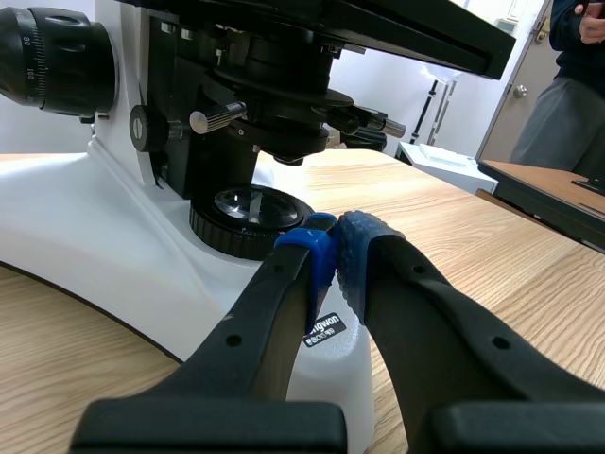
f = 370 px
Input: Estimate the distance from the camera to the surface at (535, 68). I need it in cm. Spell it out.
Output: two hundred twenty centimetres
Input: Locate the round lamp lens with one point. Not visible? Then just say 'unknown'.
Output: (246, 203)
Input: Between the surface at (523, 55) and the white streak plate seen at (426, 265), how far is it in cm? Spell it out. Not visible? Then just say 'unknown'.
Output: unknown
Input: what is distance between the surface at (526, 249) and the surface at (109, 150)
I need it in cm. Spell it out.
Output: forty-seven centimetres
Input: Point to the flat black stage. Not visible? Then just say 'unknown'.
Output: (397, 24)
